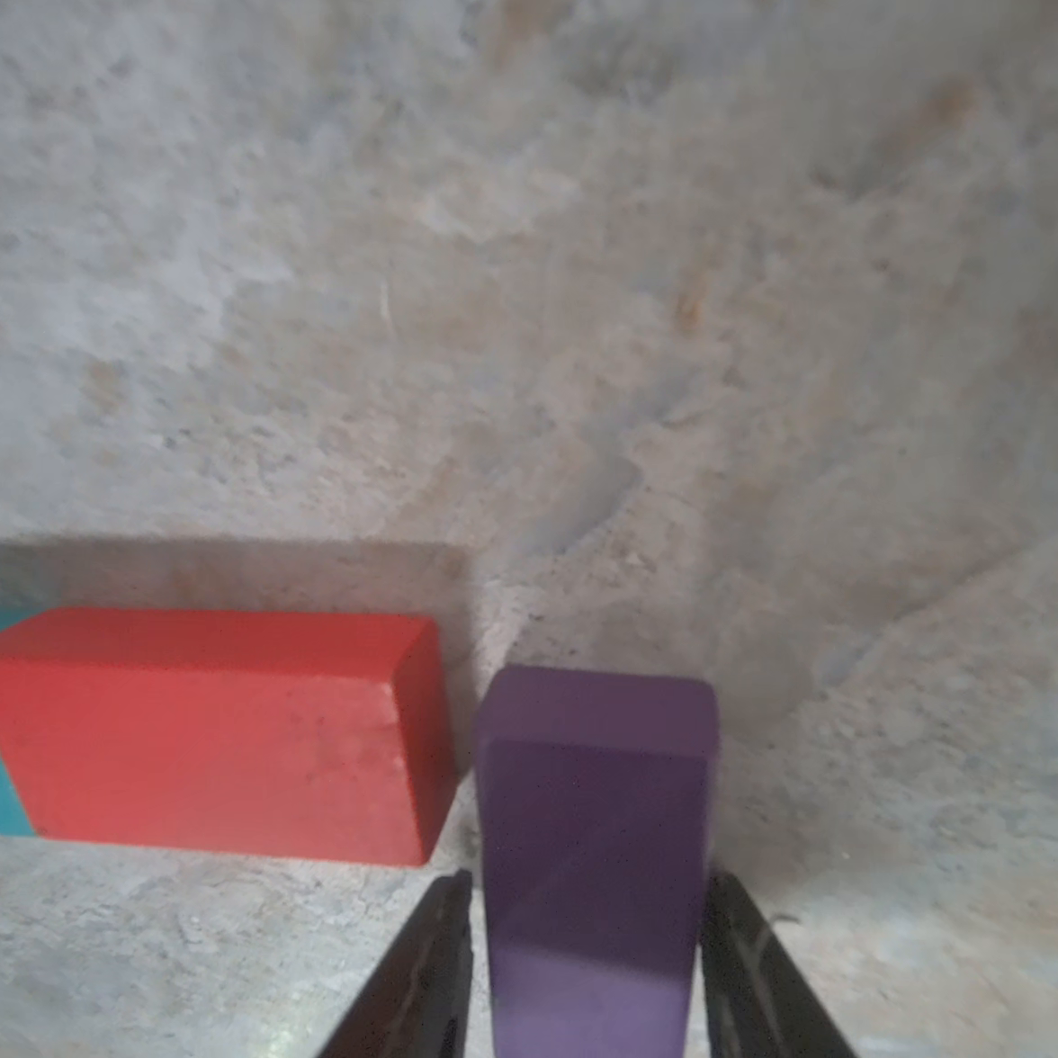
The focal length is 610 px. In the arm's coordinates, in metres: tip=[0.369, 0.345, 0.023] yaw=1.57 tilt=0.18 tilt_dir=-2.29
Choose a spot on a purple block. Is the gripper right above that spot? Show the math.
Purple block: pixel (590, 827)
Spot straight below the gripper: (588, 895)
Gap right in the picture ≈ 0.002 m
Gap up in the picture ≈ 0.025 m
Picture right, in the arm's axes = (cos(yaw), sin(yaw)) = (cos(1.57), sin(1.57)) = (0.001, 1.000)
Picture up, in the arm's axes = (-sin(yaw), cos(yaw)) = (-1.000, 0.001)
Move = gap right × picture right + gap up × picture up = 0.002 × (0.001, 1.000) + 0.025 × (-1.000, 0.001) = (-0.025, 0.002) m
Goal = tip + move = (0.369, 0.345) + (-0.025, 0.002) = (0.344, 0.347) m
Length of the move = √((-0.025)² + 0.002²) = 0.025 m
Lined up (within 0.02 m)? 0.025 ≥ 0.02, so no
